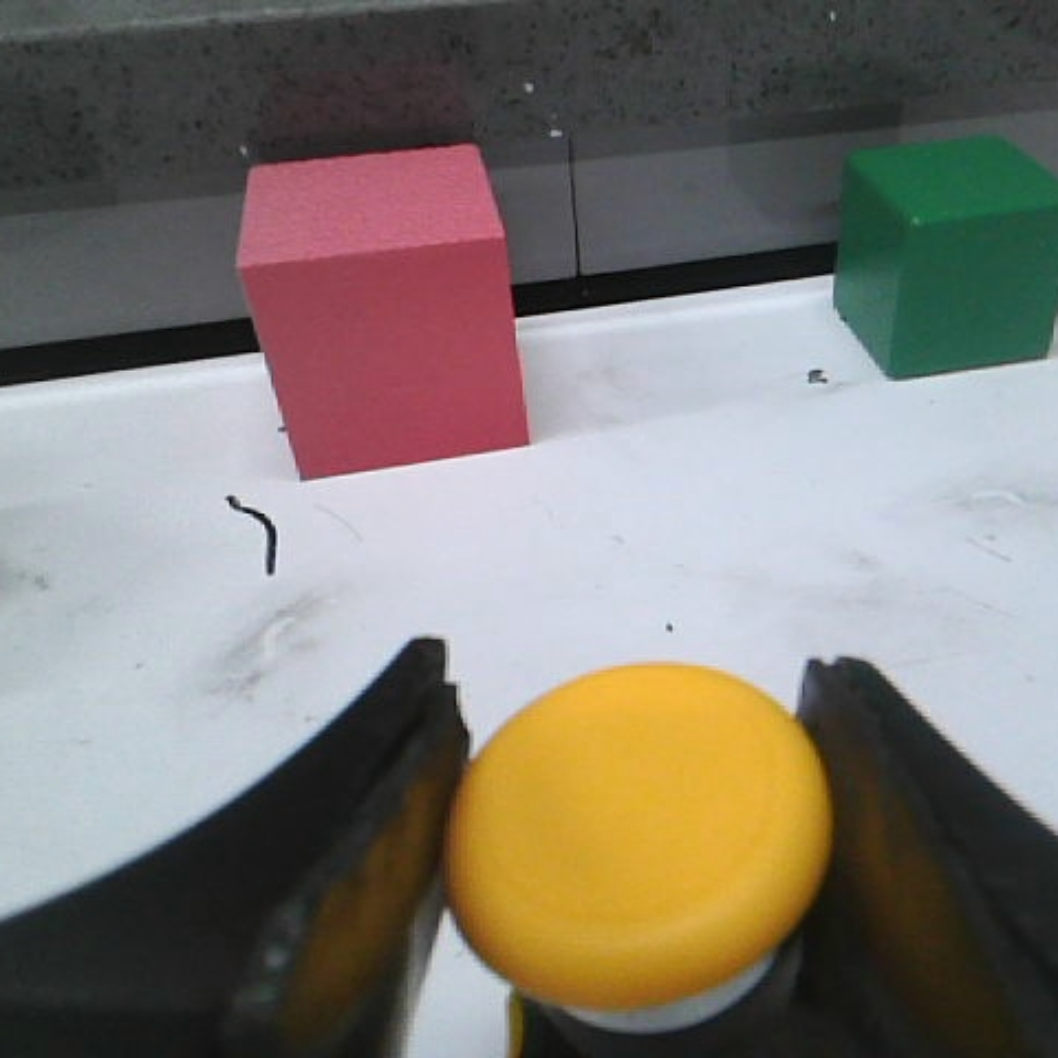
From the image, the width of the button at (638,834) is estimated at 0.035 m.
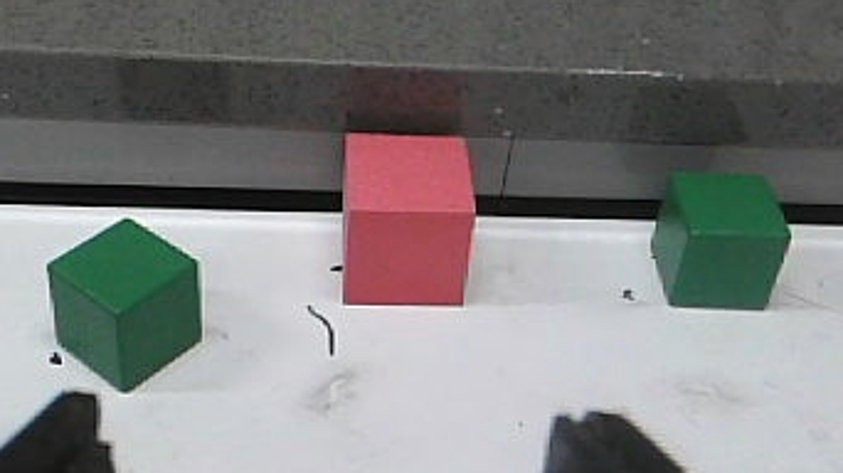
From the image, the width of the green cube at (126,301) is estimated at 0.073 m.
